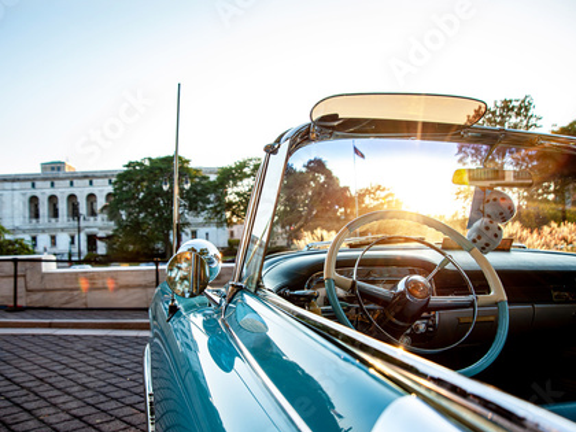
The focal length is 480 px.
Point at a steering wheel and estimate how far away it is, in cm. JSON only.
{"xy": [420, 287], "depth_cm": 102.1}
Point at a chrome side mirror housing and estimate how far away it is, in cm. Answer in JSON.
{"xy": [194, 268], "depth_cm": 111.7}
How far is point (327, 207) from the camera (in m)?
1.087
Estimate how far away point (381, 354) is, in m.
0.751
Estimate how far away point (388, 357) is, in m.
0.743
